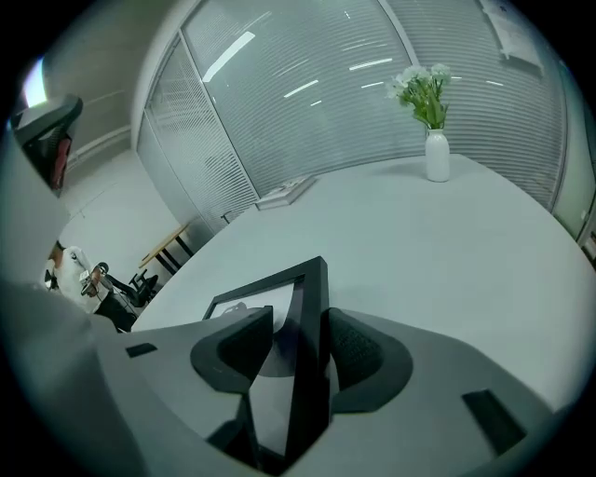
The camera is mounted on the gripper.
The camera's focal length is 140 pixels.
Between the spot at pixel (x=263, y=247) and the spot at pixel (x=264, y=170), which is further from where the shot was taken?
the spot at pixel (x=264, y=170)
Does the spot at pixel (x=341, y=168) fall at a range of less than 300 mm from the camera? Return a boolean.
false
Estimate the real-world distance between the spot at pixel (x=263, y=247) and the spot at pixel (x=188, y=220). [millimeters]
2256 mm
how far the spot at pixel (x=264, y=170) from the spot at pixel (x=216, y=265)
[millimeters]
744 mm
